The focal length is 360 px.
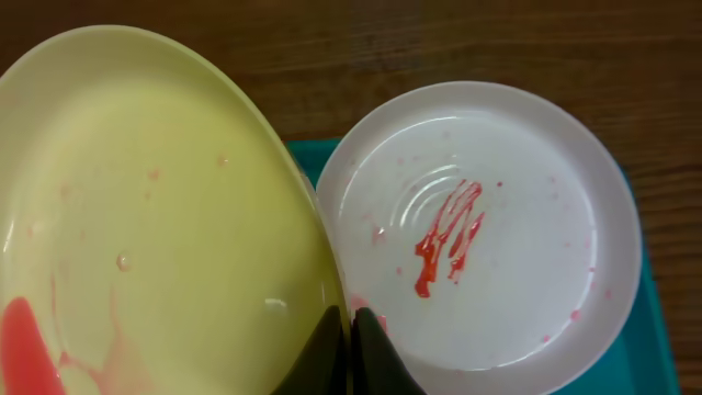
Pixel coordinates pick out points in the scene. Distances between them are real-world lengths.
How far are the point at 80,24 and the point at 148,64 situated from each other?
0.876ft

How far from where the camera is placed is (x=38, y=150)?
14.2 cm

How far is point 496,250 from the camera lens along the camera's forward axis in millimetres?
217

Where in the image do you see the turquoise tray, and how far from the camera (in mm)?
[653, 340], 198 mm

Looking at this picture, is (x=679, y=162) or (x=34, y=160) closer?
(x=34, y=160)

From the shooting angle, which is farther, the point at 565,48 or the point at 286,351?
the point at 565,48

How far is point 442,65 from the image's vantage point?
0.263 metres

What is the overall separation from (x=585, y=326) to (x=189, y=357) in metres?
0.203

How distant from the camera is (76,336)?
0.139 metres

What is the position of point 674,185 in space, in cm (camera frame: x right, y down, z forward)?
(21.0, -0.7, 22.7)

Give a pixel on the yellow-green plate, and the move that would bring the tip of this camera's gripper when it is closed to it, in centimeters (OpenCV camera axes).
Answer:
(143, 219), offset (-7.3, -2.6, 3.2)

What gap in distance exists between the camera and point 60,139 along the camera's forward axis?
0.140m

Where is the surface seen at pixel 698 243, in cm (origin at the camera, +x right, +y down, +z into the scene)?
(21.7, 2.9, 21.8)

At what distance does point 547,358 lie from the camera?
0.198 meters

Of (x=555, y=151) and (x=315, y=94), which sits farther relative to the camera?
(x=315, y=94)

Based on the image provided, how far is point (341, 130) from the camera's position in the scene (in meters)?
0.261

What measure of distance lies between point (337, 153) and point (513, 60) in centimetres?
15.2

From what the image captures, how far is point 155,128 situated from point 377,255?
0.144 metres

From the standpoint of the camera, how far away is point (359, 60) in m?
0.272

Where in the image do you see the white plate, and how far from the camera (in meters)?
(516, 219), 0.218 meters
